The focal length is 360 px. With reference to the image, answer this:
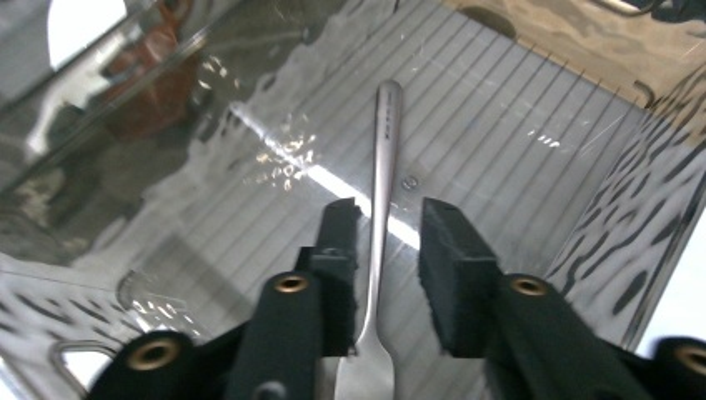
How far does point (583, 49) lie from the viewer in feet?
0.649

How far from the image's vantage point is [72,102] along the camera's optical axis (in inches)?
4.83

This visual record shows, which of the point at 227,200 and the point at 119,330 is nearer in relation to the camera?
the point at 119,330

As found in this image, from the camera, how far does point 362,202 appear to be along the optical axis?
177mm

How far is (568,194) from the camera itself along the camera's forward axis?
6.97 inches

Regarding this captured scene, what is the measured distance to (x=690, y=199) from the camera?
10.3 centimetres

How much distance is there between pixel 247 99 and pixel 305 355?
131 mm

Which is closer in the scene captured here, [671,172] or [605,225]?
[671,172]

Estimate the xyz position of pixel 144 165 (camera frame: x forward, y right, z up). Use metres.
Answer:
(0.134, -0.077, 0.013)

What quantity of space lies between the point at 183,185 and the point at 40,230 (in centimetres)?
5.6

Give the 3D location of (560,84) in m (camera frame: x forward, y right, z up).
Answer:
(0.200, 0.115, 0.064)

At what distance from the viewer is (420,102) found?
0.196 meters

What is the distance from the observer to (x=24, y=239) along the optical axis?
141mm

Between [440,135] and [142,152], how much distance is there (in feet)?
0.447

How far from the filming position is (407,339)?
0.154m

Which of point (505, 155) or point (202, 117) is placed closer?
point (202, 117)

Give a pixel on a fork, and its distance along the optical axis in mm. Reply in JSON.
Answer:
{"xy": [380, 225], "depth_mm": 170}

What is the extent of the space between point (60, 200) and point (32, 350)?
0.227 feet
